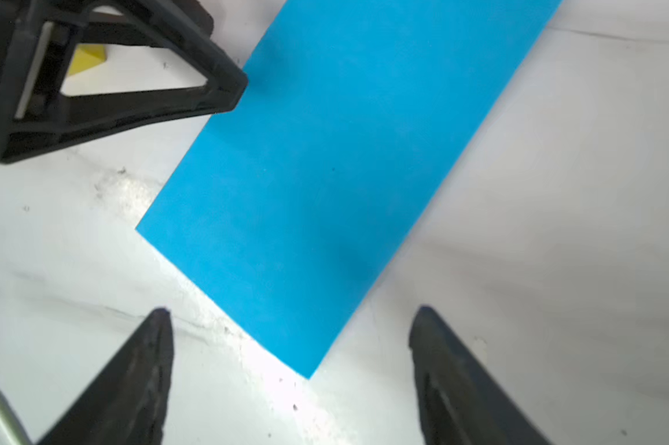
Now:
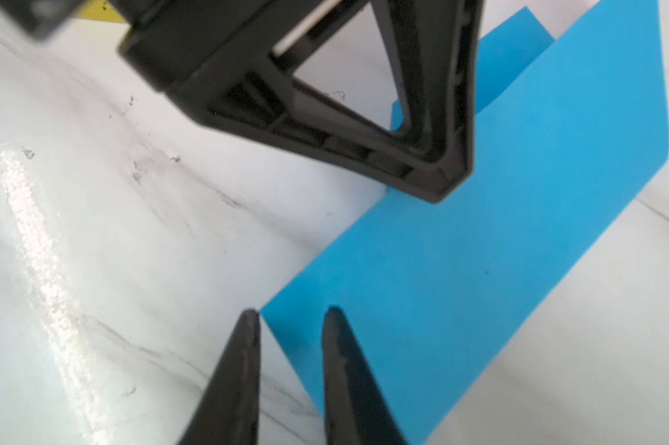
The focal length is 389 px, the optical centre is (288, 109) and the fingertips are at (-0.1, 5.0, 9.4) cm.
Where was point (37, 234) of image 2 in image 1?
[53, 262]
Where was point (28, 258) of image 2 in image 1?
[53, 281]
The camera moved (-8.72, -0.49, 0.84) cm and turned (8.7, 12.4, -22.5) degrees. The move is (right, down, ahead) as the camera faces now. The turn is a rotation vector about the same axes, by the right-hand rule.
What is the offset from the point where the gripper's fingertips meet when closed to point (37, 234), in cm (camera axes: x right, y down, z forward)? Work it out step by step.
In image 1: (53, 262)
Lens distortion: small
Without the rotation = (53, 262) rotated by (-8.7, -12.4, 22.5) degrees = (-171, 221)
Disparity in x = -171 - 37 = -208 px
Pixels from centre = -171 - 288 = -459 px
Depth = (focal length * move right - pixels from centre * move ahead) / disparity = (389 * (-8.72) - (-459) * 0.84) / (-208) = (-3392.08 - (-385.56)) / (-208) = -3006.52 / (-208) = 14.5 cm
Right of the camera ≈ -9.4 cm
Down from the camera ≈ 4.4 cm
From the fingertips = (right, down, depth) - fingertips = (-9.4, 4.4, 14.5) - (-0.1, 5.0, 9.4) = (-9.3, -0.6, 5.1) cm
Between the fingers? no
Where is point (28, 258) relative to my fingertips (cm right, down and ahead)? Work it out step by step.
In image 1: (53, 281)
Lens distortion: small
Without the rotation = (53, 281) rotated by (-8.7, -12.4, 22.5) degrees = (-185, 245)
Disparity in x = -185 - 28 = -213 px
Pixels from centre = -185 - 288 = -473 px
Depth = (focal length * move right - pixels from centre * move ahead) / disparity = (389 * (-8.72) - (-473) * 0.84) / (-213) = (-3392.08 - (-397.32)) / (-213) = -2994.76 / (-213) = 14.1 cm
Right of the camera ≈ -9.5 cm
Down from the camera ≈ 5.1 cm
From the fingertips = (right, down, depth) - fingertips = (-9.5, 5.1, 14.1) - (-0.1, 5.0, 9.4) = (-9.4, 0.1, 4.7) cm
Between the fingers? no
